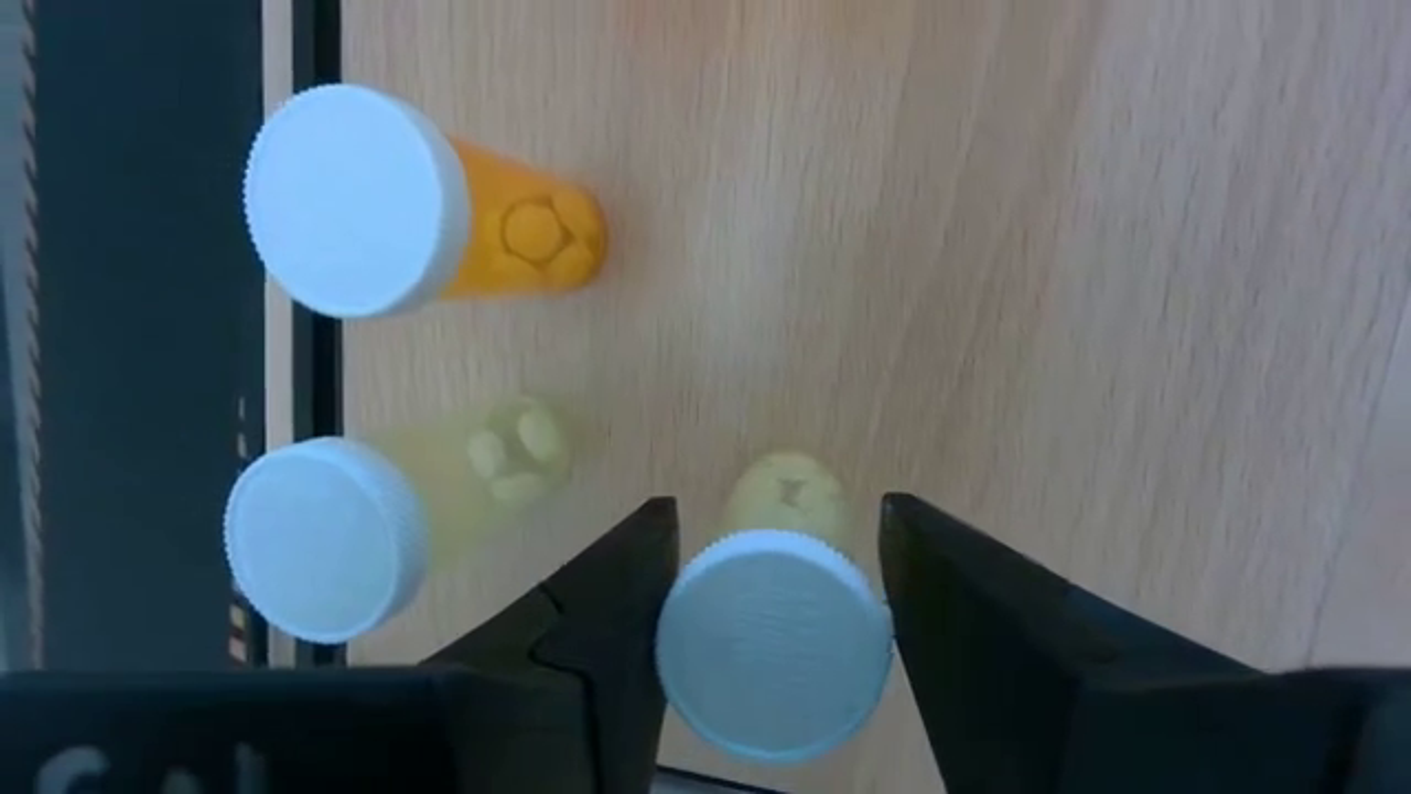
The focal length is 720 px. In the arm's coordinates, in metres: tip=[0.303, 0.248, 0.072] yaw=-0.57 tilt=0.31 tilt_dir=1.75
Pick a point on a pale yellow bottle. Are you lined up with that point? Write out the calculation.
Pale yellow bottle: pixel (777, 629)
Going straight down, the gripper lands at: (778, 528)
Gap right in the image: about 0.004 m
Gap up in the image: about -0.001 m
Image right, in the arm's axes = (cos(yaw), sin(yaw)) = (cos(-0.57), sin(-0.57)) = (0.842, -0.540)
Image up, in the arm's axes = (-sin(yaw), cos(yaw)) = (0.540, 0.842)
Move = gap right * image right + gap up * image up = 0.004 * (0.842, -0.540) + (-0.001) * (0.540, 0.842) = (0.003, -0.003) m
Goal = tip + move = (0.303, 0.248) + (0.003, -0.003) = (0.306, 0.245) m
Distance to move = sqrt(0.003^2 + (-0.003)^2) = 0.004 m
Lined up (within 0.02 m)? 0.004 < 0.02, so yes
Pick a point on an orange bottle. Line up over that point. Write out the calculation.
Orange bottle: pixel (362, 204)
Going straight down, the gripper lands at: (778, 528)
Gap right in the image: about -0.041 m
Gap up in the image: about 0.045 m
Image right, in the arm's axes = (cos(yaw), sin(yaw)) = (cos(-0.57), sin(-0.57)) = (0.842, -0.540)
Image up, in the arm's axes = (-sin(yaw), cos(yaw)) = (0.540, 0.842)
Move = gap right * image right + gap up * image up = -0.041 * (0.842, -0.540) + 0.045 * (0.540, 0.842) = (-0.010, 0.060) m
Goal = tip + move = (0.303, 0.248) + (-0.010, 0.060) = (0.293, 0.308) m
Distance to move = sqrt((-0.010)^2 + 0.060^2) = 0.061 m
Lined up before the move (within 0.02 m)? 0.061 >= 0.02, so no
